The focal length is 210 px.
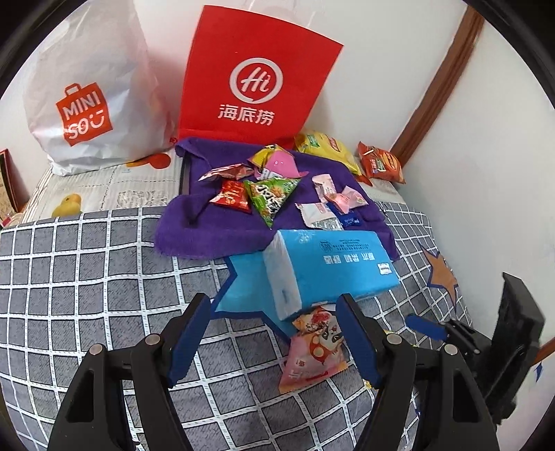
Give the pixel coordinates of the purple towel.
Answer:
(215,226)

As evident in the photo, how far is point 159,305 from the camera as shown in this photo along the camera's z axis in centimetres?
18.6

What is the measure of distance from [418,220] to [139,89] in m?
0.68

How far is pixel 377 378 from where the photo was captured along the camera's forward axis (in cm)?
5.8

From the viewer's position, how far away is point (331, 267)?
0.21m

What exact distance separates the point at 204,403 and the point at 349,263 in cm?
20.6

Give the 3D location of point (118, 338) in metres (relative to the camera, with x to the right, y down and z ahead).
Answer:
(-0.148, 0.093, 0.149)

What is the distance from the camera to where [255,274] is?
24.4 cm

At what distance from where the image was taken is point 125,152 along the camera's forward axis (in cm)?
26.2

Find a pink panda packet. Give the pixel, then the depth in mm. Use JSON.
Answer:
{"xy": [314, 350], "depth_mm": 167}

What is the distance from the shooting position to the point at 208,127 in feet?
1.04

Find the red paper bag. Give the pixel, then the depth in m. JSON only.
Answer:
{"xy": [257, 76], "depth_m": 0.261}

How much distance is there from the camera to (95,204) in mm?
218

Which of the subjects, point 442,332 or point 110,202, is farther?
point 110,202

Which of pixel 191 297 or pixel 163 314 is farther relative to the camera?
pixel 191 297

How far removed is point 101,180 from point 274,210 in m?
0.28

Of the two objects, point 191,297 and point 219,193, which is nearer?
point 191,297

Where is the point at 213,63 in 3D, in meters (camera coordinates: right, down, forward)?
(-0.089, -0.261, 0.223)

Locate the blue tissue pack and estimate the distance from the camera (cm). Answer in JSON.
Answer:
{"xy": [330, 264], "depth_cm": 21.3}

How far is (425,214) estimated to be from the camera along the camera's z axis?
1.924ft

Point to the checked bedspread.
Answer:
(87,271)

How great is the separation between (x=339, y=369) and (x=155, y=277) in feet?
0.74
